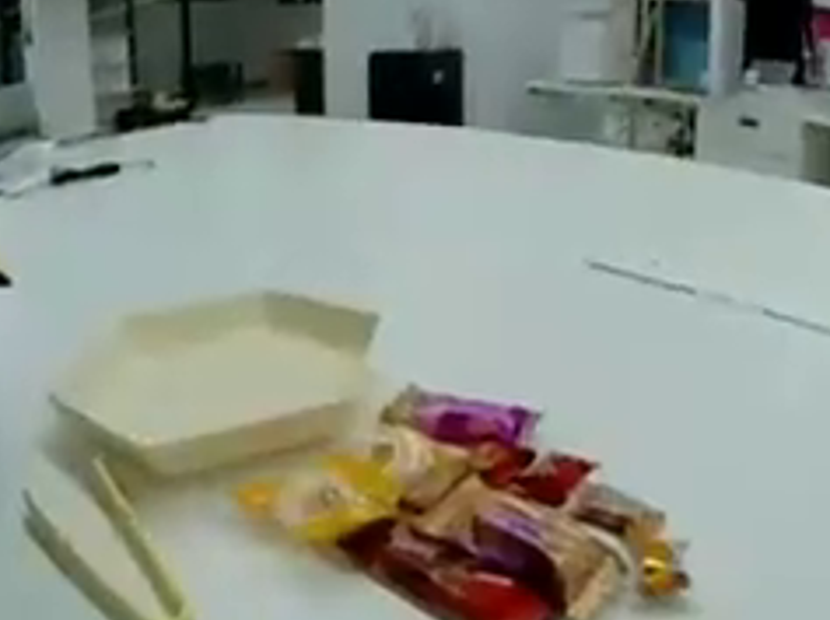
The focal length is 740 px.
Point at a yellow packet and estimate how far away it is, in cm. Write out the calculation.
Position in the image: (337, 495)
Endpoints: (271, 521), (393, 477)
Size in pixels = sqrt((393 - 271)**2 + (521 - 477)**2) = 130 px
True size ~ 6.1 cm
Distance from the camera = focal length * true size / size in pixels = 740 * 6.1 / 130 = 34.7 cm
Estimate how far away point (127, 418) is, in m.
0.420
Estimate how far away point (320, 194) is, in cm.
98.3
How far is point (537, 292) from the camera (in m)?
0.633
